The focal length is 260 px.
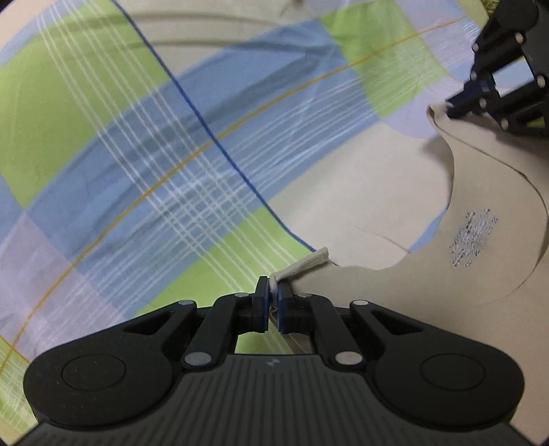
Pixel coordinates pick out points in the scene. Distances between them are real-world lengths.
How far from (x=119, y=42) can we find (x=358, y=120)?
0.251m

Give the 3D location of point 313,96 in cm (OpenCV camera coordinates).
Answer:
(3.8, -13.1, 23.9)

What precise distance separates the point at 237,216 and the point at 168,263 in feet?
0.257

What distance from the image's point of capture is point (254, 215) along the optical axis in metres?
0.229

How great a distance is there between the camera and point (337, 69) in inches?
9.38

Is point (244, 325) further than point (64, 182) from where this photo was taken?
No

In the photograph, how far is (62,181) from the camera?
17.3 cm

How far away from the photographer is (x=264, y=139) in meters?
0.235

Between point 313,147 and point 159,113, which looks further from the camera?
point 313,147

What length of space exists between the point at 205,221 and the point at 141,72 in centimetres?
15.2

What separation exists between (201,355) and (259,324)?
39mm

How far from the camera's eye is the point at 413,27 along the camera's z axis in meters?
0.249

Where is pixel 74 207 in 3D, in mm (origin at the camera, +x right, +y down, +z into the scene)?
(-185, -17, 184)

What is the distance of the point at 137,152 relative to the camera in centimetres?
19.7

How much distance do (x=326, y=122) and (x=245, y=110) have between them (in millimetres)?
84

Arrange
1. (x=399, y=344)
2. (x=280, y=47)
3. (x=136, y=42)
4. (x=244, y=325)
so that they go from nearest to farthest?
(x=399, y=344) < (x=244, y=325) < (x=136, y=42) < (x=280, y=47)

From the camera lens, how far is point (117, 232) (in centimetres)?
20.5

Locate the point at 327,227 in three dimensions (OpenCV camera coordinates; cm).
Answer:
(3.7, 0.1, 18.3)

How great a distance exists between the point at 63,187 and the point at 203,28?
0.196 metres

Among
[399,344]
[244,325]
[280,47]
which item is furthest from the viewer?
[280,47]

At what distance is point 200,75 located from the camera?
0.197m

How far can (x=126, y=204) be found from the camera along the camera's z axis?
0.669 ft
